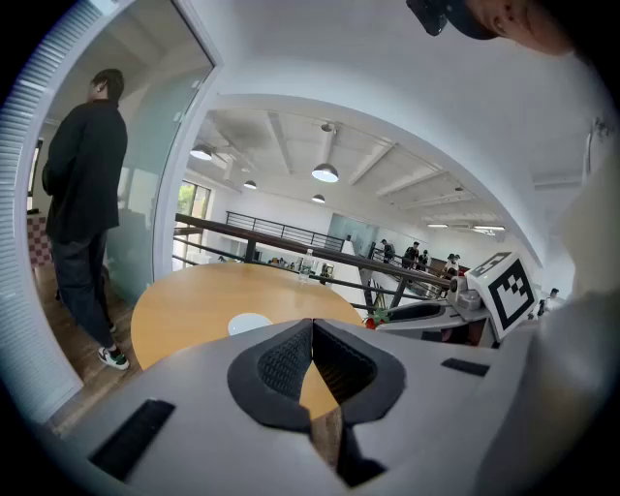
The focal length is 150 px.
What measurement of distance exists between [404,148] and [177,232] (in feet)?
23.27

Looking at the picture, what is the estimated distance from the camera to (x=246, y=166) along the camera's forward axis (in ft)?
14.72

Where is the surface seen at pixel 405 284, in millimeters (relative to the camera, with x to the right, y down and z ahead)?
(854, 340, 1173)

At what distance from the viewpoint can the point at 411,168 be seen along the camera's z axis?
3754 millimetres

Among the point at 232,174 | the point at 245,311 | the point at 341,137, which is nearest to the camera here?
the point at 245,311

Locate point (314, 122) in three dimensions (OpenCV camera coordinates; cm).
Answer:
(7.6, -306.9, 295.8)

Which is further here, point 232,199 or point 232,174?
point 232,199

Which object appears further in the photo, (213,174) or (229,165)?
(213,174)

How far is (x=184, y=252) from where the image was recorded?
4.55 metres

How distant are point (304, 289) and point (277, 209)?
20.410ft

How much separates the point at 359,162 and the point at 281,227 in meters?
4.21

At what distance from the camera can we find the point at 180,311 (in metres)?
0.39

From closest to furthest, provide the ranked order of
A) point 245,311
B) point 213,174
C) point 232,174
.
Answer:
point 245,311, point 232,174, point 213,174

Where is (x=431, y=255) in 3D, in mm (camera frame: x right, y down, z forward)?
(6155, 424, 6251)

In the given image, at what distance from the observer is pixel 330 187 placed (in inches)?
252.31

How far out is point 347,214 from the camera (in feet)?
21.39

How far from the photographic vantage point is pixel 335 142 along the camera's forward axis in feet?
12.40

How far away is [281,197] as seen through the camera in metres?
6.53

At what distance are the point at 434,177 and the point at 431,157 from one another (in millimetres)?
3707

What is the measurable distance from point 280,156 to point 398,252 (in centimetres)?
682.5

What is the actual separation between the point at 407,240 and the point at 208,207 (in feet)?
31.53

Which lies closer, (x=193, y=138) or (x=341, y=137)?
(x=193, y=138)

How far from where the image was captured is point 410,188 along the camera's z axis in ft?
15.83
